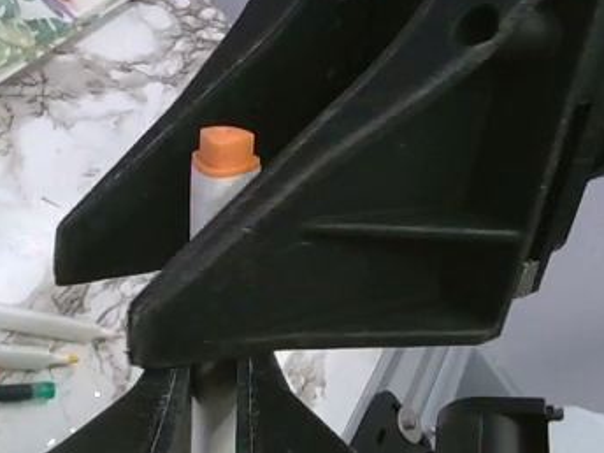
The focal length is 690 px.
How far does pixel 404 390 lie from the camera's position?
1.897 feet

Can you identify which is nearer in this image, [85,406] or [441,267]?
[441,267]

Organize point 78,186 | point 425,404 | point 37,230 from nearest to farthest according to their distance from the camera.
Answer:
point 37,230 < point 78,186 < point 425,404

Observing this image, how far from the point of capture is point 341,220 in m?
0.125

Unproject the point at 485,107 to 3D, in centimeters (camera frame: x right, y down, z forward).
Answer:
(3.6, -2.3, 13.8)

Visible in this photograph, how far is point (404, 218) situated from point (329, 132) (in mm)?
25

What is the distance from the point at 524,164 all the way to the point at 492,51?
0.088 ft

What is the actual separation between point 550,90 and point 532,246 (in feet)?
0.129

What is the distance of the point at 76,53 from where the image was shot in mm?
466

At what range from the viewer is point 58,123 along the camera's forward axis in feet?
1.409

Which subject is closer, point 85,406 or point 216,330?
point 216,330

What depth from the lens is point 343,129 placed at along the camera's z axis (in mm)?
120

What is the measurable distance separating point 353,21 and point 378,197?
0.053 meters

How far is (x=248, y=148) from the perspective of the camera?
12.7cm

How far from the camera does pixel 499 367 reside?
0.723m

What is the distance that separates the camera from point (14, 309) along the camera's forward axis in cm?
34.4

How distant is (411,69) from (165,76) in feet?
1.418

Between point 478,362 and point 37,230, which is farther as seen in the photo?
point 478,362

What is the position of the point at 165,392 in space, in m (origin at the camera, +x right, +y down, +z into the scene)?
(-0.021, 0.026, 0.105)

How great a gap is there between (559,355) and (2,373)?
578 millimetres

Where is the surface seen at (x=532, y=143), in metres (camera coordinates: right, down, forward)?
(0.043, -0.016, 0.134)

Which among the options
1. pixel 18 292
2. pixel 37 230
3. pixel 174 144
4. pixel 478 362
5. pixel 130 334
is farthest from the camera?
pixel 478 362

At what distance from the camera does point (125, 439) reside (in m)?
0.086
